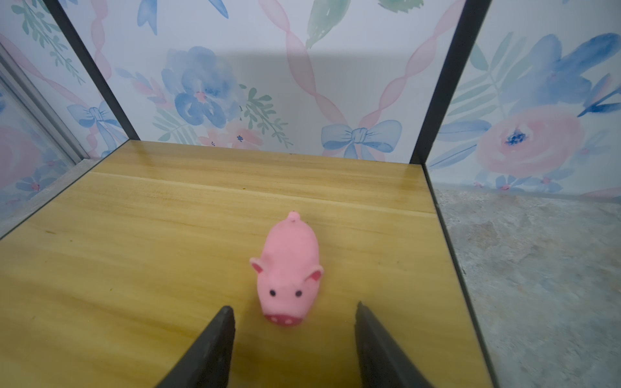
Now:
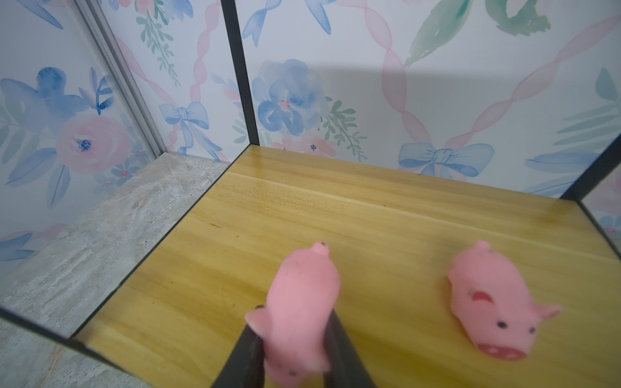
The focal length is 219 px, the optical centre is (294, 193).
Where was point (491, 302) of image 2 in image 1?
[264, 272]
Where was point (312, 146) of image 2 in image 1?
[239, 137]
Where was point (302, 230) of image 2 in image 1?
[146, 224]
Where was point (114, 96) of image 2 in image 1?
[5, 100]
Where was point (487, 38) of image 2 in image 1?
[373, 17]
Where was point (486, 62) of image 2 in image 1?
[378, 40]
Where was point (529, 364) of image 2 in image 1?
[319, 325]
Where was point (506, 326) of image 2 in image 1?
[275, 294]
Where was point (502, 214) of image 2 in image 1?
[353, 184]
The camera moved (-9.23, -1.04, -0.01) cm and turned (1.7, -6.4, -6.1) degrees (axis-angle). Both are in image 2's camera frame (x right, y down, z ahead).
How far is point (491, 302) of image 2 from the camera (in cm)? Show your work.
Match in image 1: (264, 272)
Lens distortion: small, but non-square pixels can throw off triangulation
Depth by eye ≈ 9.6 cm
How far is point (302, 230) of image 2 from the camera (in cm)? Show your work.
Match in image 1: (146, 224)
Lens distortion: small
Corrected for the turn = (146, 224) rotated by (-1.7, 6.4, 6.1) degrees = (176, 215)
Parallax in x = 176 - 302 = -126 px
Pixels from centre = 176 - 294 = -118 px
Depth = (focal length × move right - pixels from centre × move ahead) / parallax = (219 × (-9.23) - (-118) × (-0.01)) / (-126) = (-2021.37 - 1.18) / (-126) = -2022.55 / (-126) = 16.1 cm
